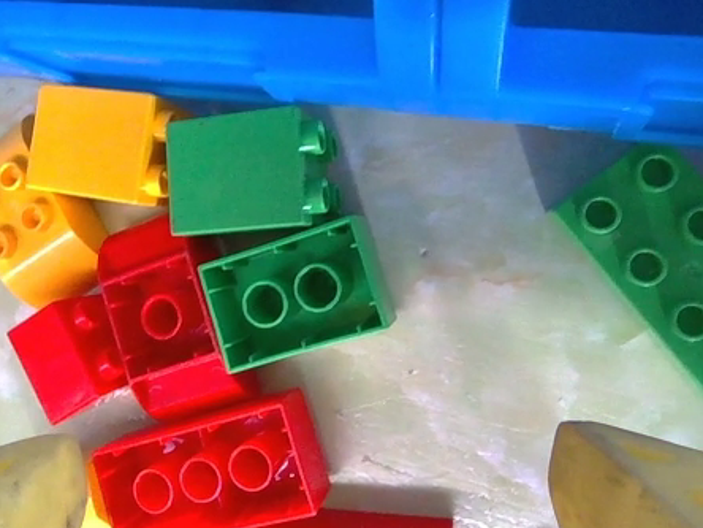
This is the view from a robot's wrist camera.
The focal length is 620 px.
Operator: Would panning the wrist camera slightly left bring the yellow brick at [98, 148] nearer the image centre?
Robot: yes
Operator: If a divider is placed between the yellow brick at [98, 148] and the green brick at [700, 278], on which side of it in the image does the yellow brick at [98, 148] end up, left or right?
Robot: left
